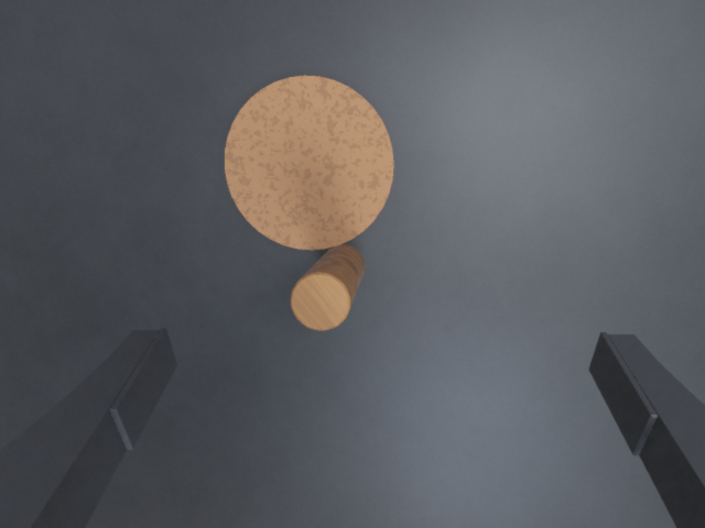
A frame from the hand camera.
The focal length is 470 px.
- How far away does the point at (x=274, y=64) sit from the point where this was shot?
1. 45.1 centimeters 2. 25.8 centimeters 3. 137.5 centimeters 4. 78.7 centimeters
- 2
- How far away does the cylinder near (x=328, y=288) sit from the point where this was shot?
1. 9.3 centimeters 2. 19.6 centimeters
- 2
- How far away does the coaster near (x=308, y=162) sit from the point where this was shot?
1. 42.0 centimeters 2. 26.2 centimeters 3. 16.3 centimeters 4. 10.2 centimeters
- 2
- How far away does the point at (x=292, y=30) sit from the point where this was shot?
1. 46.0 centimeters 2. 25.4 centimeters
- 2
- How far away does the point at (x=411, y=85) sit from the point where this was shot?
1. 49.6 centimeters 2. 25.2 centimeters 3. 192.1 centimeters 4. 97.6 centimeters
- 2
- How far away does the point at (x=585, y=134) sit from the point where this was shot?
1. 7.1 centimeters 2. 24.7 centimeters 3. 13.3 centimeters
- 2
